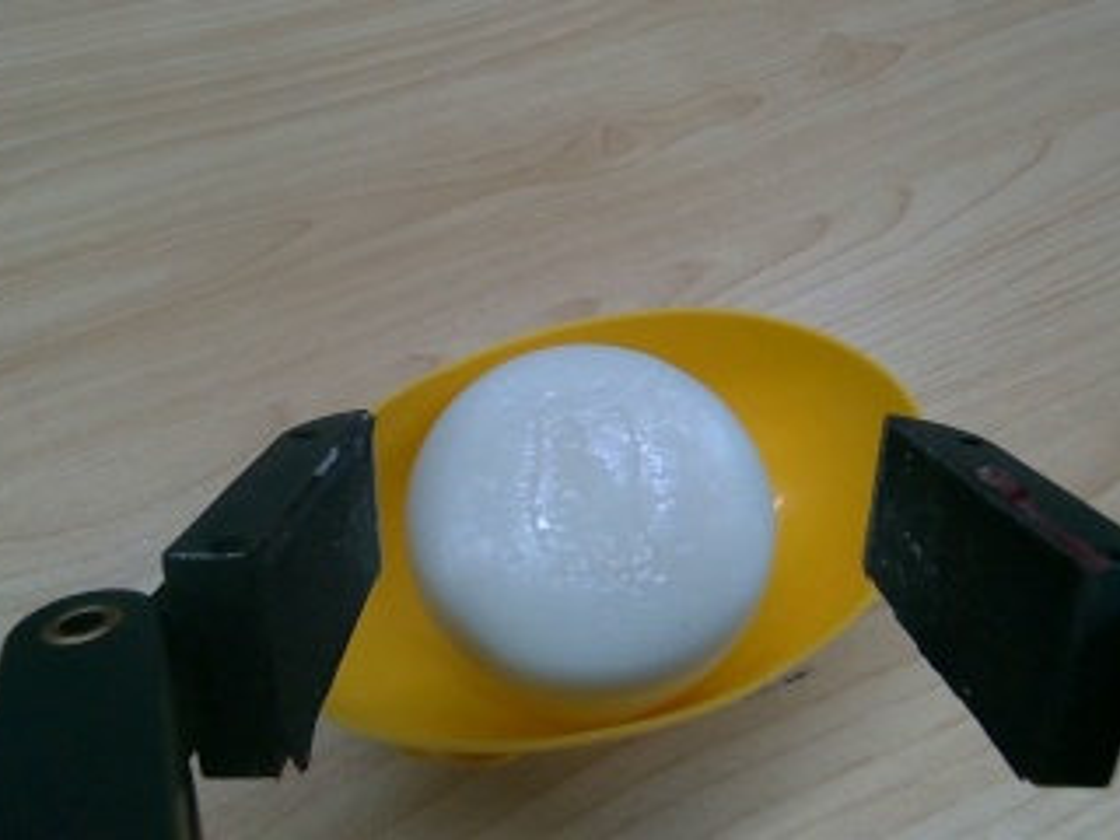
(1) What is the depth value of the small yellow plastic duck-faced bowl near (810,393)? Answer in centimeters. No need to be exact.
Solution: ~16 centimeters
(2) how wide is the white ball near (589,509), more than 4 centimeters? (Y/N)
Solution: Y
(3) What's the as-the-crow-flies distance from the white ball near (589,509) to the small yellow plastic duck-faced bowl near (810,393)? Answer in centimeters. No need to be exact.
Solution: ~6 centimeters
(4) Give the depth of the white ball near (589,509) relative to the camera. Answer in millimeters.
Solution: ~126 millimeters
